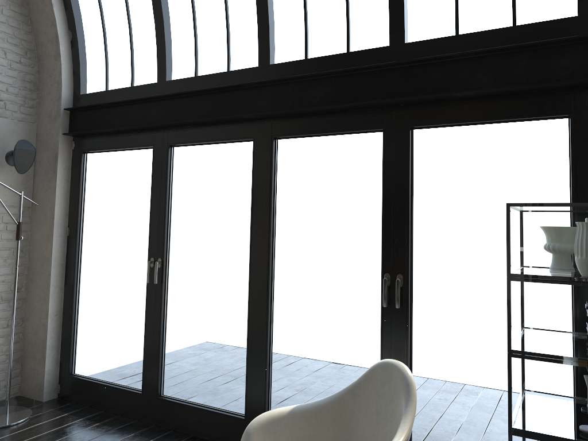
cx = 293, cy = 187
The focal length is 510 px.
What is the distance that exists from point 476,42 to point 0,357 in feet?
15.2

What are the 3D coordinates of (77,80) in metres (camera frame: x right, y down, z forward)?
(-2.04, -1.00, 4.78)

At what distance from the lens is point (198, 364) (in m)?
5.81

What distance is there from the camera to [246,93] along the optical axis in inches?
149

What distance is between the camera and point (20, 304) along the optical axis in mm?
4670

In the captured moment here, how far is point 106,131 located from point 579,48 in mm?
3631

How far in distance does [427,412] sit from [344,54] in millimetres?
3166

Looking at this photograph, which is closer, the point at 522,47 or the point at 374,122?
the point at 522,47

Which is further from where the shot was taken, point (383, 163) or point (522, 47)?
point (383, 163)

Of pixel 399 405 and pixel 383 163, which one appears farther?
pixel 383 163

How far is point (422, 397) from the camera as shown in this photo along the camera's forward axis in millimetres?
4874

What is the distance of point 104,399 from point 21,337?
1051mm

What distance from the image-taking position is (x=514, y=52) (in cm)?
290

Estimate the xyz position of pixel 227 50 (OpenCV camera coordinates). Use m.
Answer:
(-0.52, -1.07, 3.97)

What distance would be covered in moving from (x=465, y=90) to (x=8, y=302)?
4238 mm

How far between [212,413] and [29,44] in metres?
3.71

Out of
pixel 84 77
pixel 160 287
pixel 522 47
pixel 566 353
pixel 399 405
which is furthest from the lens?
pixel 84 77

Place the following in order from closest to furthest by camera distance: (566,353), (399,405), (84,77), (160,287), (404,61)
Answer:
(566,353) < (399,405) < (404,61) < (160,287) < (84,77)

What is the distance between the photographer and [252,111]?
3.75 meters

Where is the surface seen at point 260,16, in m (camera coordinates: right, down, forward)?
(-0.25, -1.27, 3.77)

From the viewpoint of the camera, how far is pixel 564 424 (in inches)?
78.0

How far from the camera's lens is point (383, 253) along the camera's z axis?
322cm

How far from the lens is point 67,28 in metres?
4.76
